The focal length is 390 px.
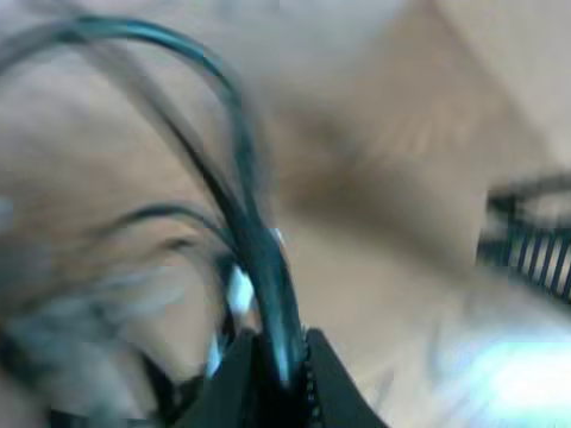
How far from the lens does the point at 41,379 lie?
233mm

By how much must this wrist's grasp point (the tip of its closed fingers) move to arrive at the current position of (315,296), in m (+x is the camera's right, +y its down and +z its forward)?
(0.029, 0.040, 0.253)

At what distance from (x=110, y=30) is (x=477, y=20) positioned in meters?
0.71

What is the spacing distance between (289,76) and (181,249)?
256mm

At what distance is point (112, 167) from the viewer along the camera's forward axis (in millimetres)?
308

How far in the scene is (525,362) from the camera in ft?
1.45

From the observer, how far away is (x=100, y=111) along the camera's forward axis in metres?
0.32

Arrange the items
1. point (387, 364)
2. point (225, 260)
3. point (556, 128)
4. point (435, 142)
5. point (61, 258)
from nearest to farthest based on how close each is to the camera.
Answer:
point (61, 258), point (225, 260), point (387, 364), point (435, 142), point (556, 128)

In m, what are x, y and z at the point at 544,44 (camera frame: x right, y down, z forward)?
(0.470, -0.309, 0.700)

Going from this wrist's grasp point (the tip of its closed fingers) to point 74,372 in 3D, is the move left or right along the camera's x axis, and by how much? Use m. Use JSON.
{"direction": "left", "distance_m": 0.133}

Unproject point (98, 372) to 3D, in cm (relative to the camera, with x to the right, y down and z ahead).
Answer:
(-12.2, 10.4, 24.9)

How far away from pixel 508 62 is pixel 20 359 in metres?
0.88

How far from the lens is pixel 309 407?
77mm

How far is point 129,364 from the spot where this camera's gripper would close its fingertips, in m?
0.21

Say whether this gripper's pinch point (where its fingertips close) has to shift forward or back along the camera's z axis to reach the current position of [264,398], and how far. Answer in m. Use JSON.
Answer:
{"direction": "back", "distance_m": 0.017}

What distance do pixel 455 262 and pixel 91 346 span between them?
38.7cm

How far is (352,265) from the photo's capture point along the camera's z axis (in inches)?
15.04

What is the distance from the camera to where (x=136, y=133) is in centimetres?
33.1

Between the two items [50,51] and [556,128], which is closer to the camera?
[50,51]

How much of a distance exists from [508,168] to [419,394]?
414mm

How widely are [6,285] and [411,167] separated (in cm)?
43.2

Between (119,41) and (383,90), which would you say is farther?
(383,90)

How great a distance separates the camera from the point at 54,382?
236 mm

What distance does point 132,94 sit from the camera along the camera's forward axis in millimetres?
345

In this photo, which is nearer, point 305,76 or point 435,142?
point 305,76

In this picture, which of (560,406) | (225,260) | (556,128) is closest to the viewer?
(225,260)

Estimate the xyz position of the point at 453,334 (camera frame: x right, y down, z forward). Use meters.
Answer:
(0.178, 0.128, 0.407)
